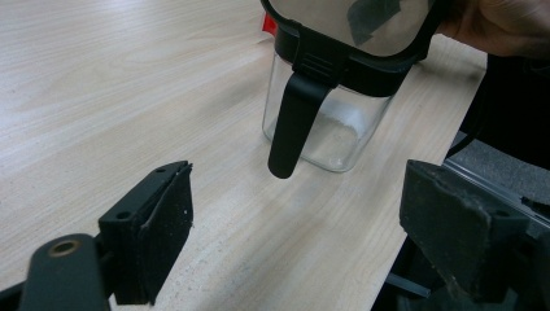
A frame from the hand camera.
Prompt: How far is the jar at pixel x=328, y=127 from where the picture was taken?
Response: I'd say 16.8cm.

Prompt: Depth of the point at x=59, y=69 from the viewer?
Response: Roughly 22.6cm from the viewpoint.

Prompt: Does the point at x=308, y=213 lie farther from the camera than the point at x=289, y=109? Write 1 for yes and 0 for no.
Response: 1

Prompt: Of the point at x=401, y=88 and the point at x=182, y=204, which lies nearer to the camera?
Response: The point at x=182, y=204 is nearer.

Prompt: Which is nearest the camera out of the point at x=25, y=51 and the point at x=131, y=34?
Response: The point at x=25, y=51 is nearer.

